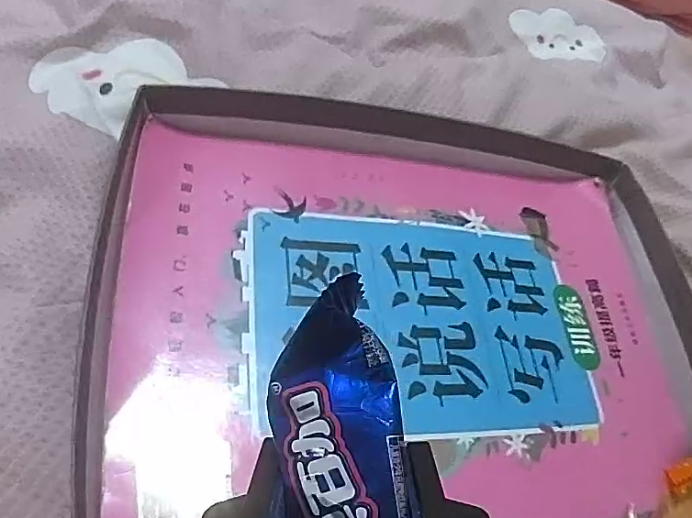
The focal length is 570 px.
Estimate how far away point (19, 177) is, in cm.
22.6
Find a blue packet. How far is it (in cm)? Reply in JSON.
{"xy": [335, 417], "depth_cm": 10.2}
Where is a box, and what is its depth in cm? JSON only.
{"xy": [534, 314], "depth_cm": 28.1}
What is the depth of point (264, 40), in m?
0.333
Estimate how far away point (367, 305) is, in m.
0.255
